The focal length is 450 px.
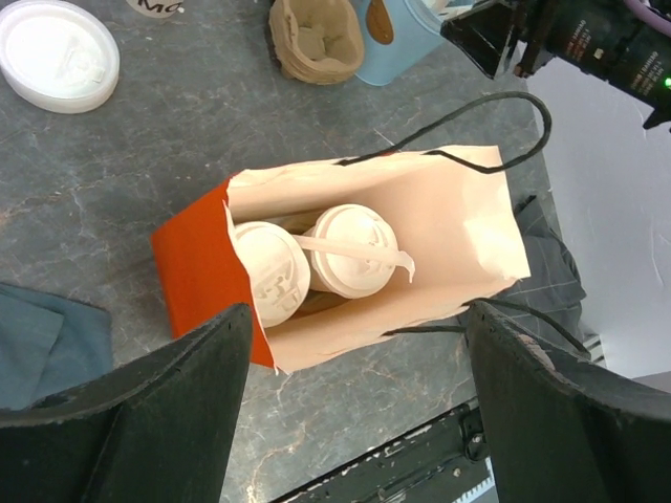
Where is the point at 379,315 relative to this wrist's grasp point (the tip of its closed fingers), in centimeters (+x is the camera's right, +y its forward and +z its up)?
(2.6, 19.4, -3.0)

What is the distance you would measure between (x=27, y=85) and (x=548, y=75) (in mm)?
831

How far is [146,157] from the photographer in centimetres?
47.6

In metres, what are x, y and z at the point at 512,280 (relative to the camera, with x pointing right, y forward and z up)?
(0.139, 0.348, -0.023)

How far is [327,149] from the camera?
1.938 ft

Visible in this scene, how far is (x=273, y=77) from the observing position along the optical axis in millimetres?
566

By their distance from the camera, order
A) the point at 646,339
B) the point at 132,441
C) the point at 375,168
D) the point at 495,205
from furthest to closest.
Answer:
the point at 646,339
the point at 495,205
the point at 375,168
the point at 132,441

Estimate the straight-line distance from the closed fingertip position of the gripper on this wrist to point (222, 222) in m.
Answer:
0.15

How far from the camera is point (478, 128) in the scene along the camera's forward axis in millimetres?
754

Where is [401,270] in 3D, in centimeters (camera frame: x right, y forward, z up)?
(6.7, 45.9, -2.0)

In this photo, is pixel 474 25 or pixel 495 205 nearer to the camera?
pixel 495 205

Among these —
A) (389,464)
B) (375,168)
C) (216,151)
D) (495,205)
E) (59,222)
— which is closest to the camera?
(375,168)

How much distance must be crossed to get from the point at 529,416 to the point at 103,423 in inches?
3.07

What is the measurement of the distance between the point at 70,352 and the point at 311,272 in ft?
0.73

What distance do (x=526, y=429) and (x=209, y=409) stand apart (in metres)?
0.07

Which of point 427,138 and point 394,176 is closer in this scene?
point 394,176

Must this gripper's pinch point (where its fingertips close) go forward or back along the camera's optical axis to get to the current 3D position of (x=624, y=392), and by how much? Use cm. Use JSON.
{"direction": "back", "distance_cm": 7.6}

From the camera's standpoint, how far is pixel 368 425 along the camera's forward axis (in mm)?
563

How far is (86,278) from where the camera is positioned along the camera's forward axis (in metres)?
0.43

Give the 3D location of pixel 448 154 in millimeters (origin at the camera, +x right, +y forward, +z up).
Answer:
(78, 308, 67)

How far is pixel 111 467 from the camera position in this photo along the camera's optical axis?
0.07 m

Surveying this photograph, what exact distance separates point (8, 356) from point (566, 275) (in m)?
0.75

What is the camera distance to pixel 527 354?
0.10 m

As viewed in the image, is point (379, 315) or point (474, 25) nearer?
point (379, 315)

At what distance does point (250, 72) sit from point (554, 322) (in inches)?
22.70

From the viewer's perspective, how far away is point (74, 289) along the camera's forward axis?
0.43 m

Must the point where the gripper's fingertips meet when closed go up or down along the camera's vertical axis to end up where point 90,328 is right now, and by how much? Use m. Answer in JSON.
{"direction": "down", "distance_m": 0.050}
